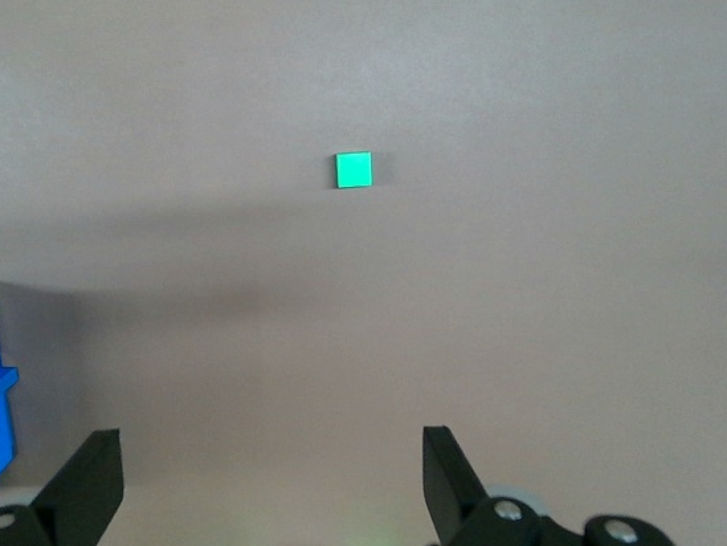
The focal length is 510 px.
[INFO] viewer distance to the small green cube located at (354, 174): 21 inches
